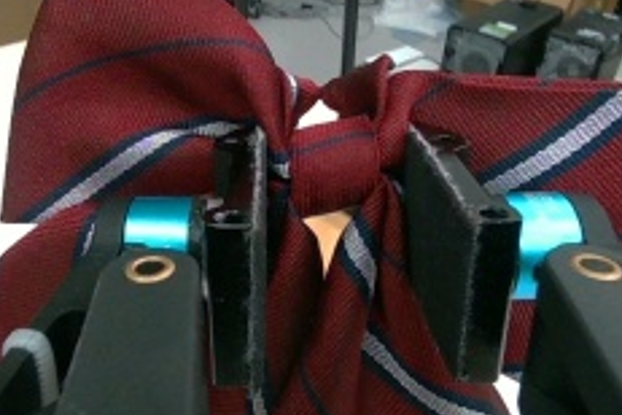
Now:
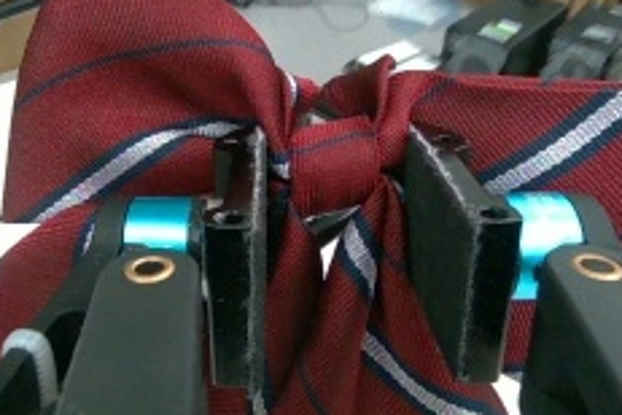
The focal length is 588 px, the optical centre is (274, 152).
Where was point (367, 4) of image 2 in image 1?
[372, 16]
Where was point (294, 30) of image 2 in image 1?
[302, 40]
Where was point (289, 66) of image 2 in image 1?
[290, 67]
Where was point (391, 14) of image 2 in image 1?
[396, 26]
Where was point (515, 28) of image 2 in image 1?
[513, 27]
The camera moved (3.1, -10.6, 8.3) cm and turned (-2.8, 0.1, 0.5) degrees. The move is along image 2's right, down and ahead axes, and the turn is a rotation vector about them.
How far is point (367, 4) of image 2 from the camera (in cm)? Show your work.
Same point in image 1: (372, 16)
Lens distortion: small
With the camera's turn undone = (372, 16) rotated by (2.8, -0.1, -0.5) degrees = (371, -15)
Parallax in y = -15 - 4 = -19 px
Pixels from centre = -15 - 152 = -167 px
Depth = (focal length * move down - pixels from centre * move ahead) / parallax = (588 * (-10.6) - (-167) * 8.3) / (-19) = (-6232.8 - (-1386.1)) / (-19) = -4846.7 / (-19) = 255.1 cm
